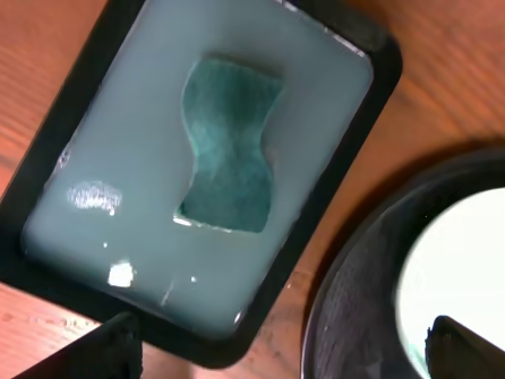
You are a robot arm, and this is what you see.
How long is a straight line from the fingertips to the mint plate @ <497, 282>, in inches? 11.8
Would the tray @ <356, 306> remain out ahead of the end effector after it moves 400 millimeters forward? No.
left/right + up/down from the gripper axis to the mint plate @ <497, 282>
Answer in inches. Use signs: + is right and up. 7.5, -5.2
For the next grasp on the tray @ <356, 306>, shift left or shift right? right
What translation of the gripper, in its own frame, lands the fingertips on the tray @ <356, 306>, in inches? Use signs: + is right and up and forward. 2.4, -5.6, 6.7
